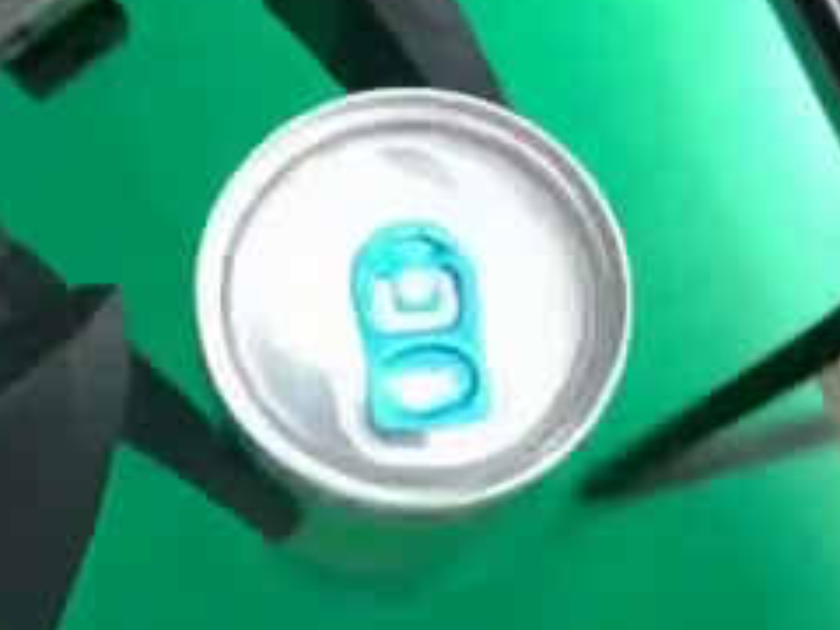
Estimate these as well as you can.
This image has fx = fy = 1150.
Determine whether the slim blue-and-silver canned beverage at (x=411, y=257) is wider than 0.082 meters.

no

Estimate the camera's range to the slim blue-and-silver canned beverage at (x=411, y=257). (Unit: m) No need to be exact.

0.14 meters

